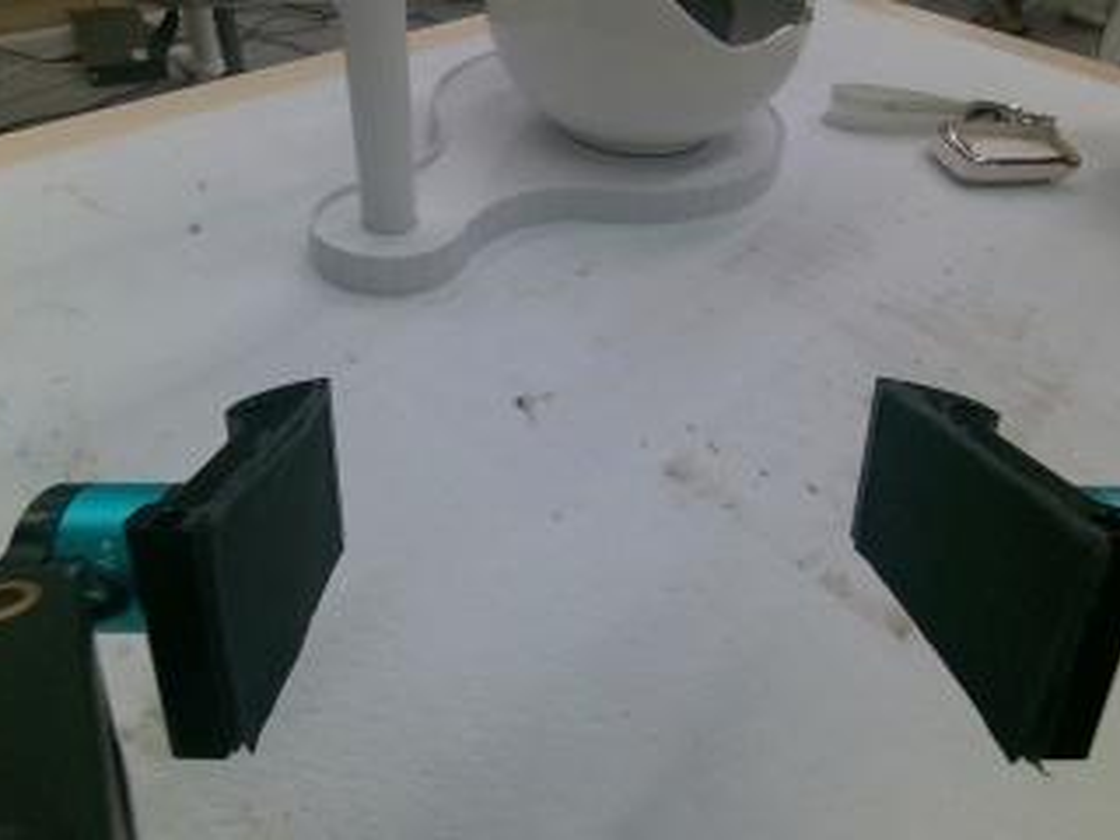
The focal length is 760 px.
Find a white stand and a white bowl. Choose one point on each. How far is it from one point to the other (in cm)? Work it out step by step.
White stand: at (512, 180), depth ≈ 30.9 cm
White bowl: at (621, 68), depth ≈ 28.2 cm
Difference in the image plane ≈ 5.3 cm
Depth difference = 30.9 − 28.2 = 2.7 cm
Straight-line distance = √(difference in the image plane² + depth difference²) = √(5.3² + 2.7²) = 5.9 cm
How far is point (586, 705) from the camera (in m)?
0.170
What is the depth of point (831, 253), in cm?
31.0
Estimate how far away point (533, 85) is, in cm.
30.9
